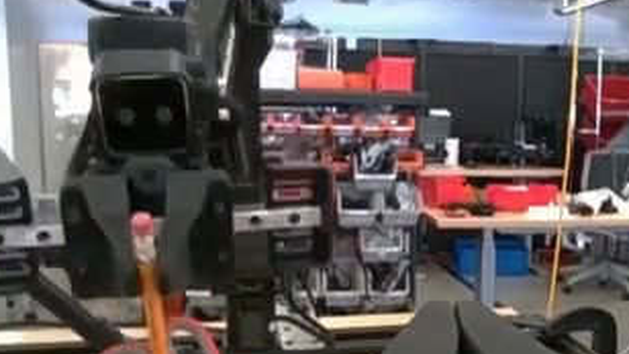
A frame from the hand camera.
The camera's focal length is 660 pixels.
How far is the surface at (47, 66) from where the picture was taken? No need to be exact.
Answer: about 16 feet
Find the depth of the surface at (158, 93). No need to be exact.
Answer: about 1 foot
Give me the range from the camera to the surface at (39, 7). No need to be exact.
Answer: about 16 feet
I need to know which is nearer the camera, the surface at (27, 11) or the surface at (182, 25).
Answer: the surface at (182, 25)
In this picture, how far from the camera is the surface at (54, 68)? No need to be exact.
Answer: about 16 feet
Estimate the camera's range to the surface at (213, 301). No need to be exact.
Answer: about 3 feet
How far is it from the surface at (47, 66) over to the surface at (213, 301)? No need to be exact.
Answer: about 15 feet
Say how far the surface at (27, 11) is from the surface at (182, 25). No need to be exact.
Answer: about 17 feet
